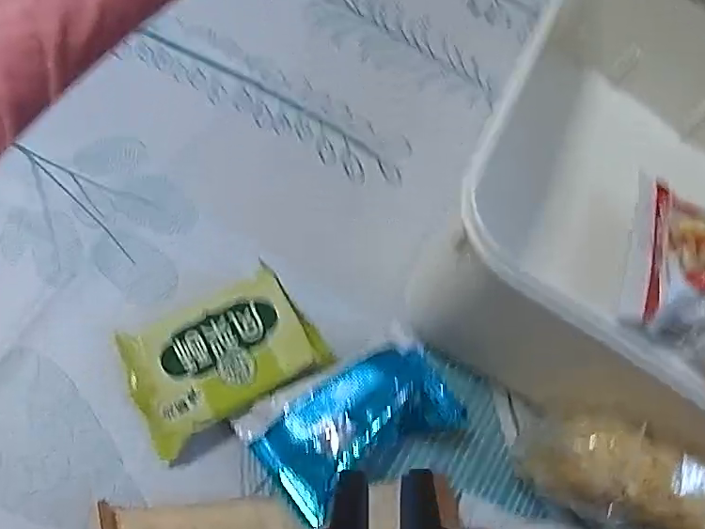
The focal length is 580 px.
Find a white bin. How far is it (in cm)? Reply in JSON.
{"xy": [626, 82], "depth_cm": 32.1}
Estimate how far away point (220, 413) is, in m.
0.194
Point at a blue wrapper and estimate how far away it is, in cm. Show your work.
Location: (386, 396)
Opposite edges: (273, 477), (433, 366)
Size in the image = sqrt((433 - 273)**2 + (477 - 366)**2) = 195 px
Real size ~ 7.1 cm
Depth = focal length * real size / size in the image = 580 * 7.1 / 195 = 21.1 cm
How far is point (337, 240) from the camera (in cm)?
24.4
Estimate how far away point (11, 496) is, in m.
0.177
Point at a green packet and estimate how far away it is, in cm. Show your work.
Location: (209, 362)
Opposite edges: (136, 402), (293, 304)
Size in the image = sqrt((293 - 136)**2 + (402 - 304)**2) = 185 px
Real size ~ 6.7 cm
Depth = focal length * real size / size in the image = 580 * 6.7 / 185 = 21.0 cm
